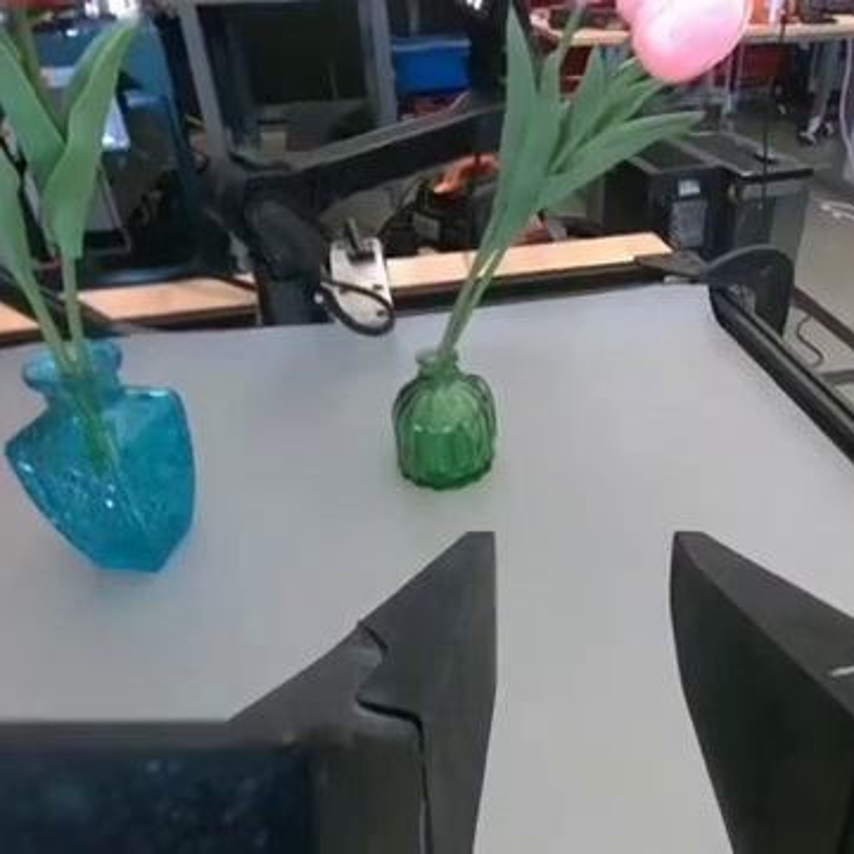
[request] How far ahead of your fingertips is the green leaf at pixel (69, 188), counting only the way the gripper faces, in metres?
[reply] Roughly 0.207 m.
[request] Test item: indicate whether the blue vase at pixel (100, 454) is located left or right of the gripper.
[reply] Left.
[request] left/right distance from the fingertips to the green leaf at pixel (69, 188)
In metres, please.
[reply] Left by 0.180 m.
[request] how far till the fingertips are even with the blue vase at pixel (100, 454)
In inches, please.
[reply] Roughly 10.0 in.
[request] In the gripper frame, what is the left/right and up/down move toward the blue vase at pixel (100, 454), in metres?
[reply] Left by 0.216 m, down by 0.088 m.
